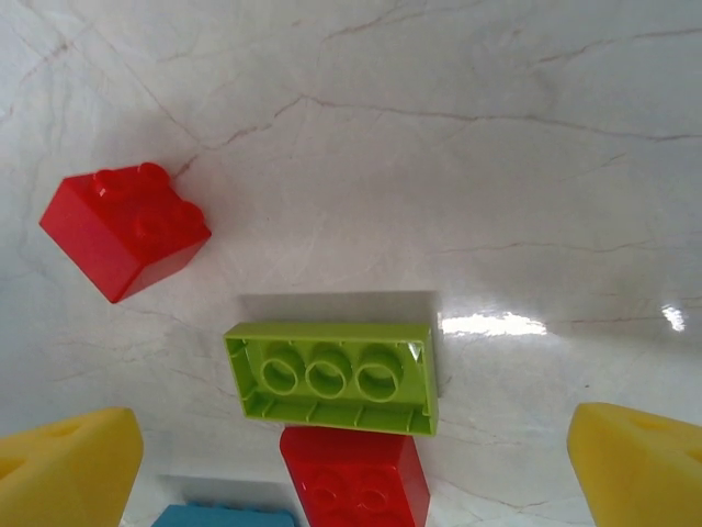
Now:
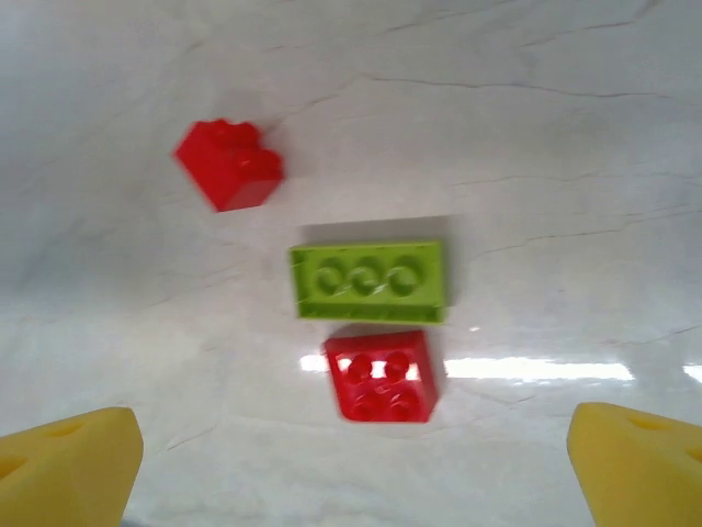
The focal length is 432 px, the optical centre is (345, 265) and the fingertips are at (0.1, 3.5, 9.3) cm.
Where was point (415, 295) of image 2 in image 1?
[395, 396]
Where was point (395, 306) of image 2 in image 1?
[369, 404]
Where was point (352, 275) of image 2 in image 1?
[310, 368]
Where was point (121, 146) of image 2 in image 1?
out of view
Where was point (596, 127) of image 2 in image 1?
[644, 181]
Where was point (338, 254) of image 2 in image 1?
[291, 343]
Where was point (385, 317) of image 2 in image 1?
[358, 422]
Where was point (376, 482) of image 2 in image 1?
out of view
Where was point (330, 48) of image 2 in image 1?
[254, 59]
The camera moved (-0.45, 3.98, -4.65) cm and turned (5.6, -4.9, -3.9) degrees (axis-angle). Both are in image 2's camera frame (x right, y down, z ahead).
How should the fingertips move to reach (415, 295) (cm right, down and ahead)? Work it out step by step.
Same point in image 1: (395, 396)
Lens distortion: small
Without the rotation = (395, 396) rotated by (-5.6, 4.9, 3.9) degrees = (424, 450)
Disparity in y = 450 - 295 = 155 px
Pixels from centre = 450 - 265 = 185 px
Depth = (focal length * move down - pixels from centre * move ahead) / disparity = (432 * 3.98 - 185 * (-4.65)) / 155 = (1719.36 - (-860.25)) / 155 = 2579.61 / 155 = 16.6 cm
Right of the camera = (x - centre x) * depth / focal length = (415 - 345) * 16.6 / 432 = 2.7 cm
Down from the camera = (y - centre y) * depth / focal length = (295 - 265) * 16.6 / 432 = 1.2 cm
Offset = (right, down, depth) - fingertips = (2.7, 1.2, 16.6) - (0.1, 3.5, 9.3) = (2.6, -2.3, 7.3) cm
If I closed now, would that point be between the fingertips? no
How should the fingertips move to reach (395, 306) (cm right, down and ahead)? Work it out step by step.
Same point in image 1: (369, 404)
Lens distortion: small
Without the rotation = (369, 404) rotated by (-5.6, 4.9, 3.9) degrees = (396, 456)
Disparity in y = 456 - 306 = 150 px
Pixels from centre = 456 - 265 = 191 px
Depth = (focal length * move down - pixels from centre * move ahead) / disparity = (432 * 3.98 - 191 * (-4.65)) / 150 = (1719.36 - (-888.15)) / 150 = 2607.51 / 150 = 17.4 cm
Right of the camera = (x - centre x) * depth / focal length = (395 - 345) * 17.4 / 432 = 2.0 cm
Down from the camera = (y - centre y) * depth / focal length = (306 - 265) * 17.4 / 432 = 1.7 cm
Offset = (right, down, depth) - fingertips = (2.0, 1.7, 17.4) - (0.1, 3.5, 9.3) = (1.9, -1.8, 8.1) cm
If I closed now, would that point be between the fingertips? no
